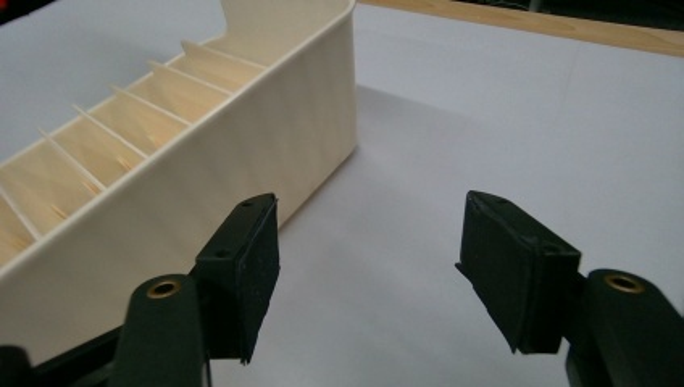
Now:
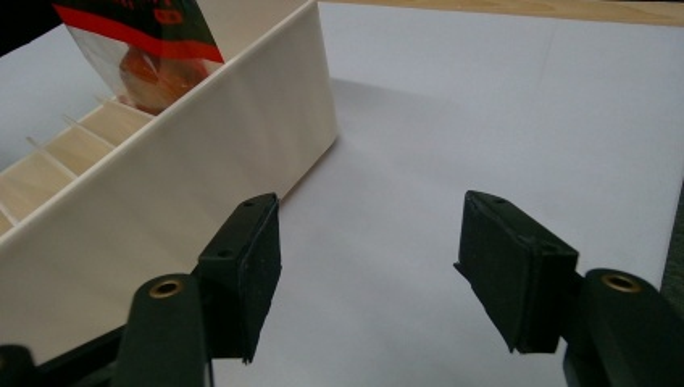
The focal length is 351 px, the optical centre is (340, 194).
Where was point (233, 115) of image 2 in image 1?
[261, 124]
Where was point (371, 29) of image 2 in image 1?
[391, 35]
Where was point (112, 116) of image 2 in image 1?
[124, 109]
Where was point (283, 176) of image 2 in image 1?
[299, 183]
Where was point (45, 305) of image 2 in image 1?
[62, 317]
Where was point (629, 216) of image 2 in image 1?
[651, 253]
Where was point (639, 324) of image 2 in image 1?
on the gripper
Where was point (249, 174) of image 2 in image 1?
[270, 184]
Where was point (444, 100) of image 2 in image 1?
[465, 116]
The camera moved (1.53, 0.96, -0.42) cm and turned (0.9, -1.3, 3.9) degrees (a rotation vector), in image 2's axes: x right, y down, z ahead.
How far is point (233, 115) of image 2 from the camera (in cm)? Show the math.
In image 1: (261, 124)
Lens distortion: small
With the camera's turn undone = (261, 124) rotated by (-0.9, 1.3, -3.9) degrees = (265, 135)
Disparity in x = 265 - 233 = 32 px
Pixels from centre = 265 - 340 = -75 px
Depth = (focal length × move right - pixels from centre × move ahead) / disparity = (351 × 1.53 - (-75) × (-0.42)) / 32 = (537.03 - 31.5) / 32 = 505.53 / 32 = 15.8 cm
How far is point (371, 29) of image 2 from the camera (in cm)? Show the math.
In image 1: (391, 35)
Lens distortion: small
With the camera's turn undone = (391, 35) rotated by (-0.9, 1.3, -3.9) degrees = (388, 38)
Disparity in x = 388 - 371 = 17 px
Pixels from centre = 388 - 340 = 48 px
Depth = (focal length × move right - pixels from centre × move ahead) / disparity = (351 × 1.53 - 48 × (-0.42)) / 17 = (537.03 - (-20.16)) / 17 = 557.19 / 17 = 32.8 cm
